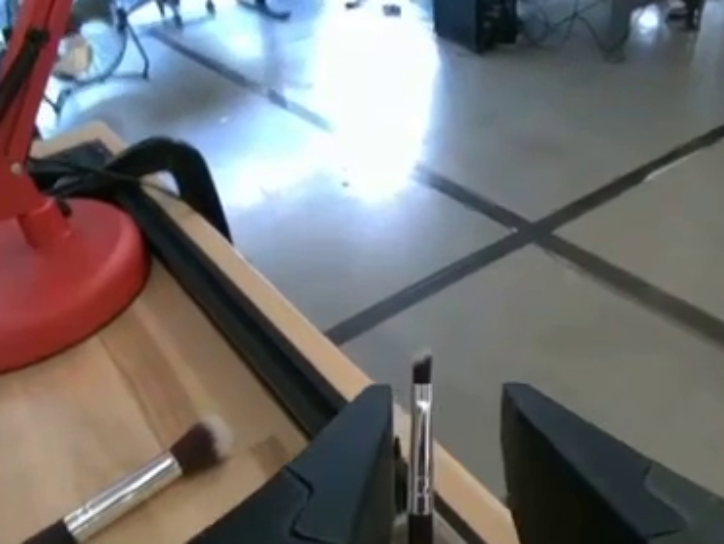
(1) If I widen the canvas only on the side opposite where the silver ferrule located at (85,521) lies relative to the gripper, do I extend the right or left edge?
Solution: Right
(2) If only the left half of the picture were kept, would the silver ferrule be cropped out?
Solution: No
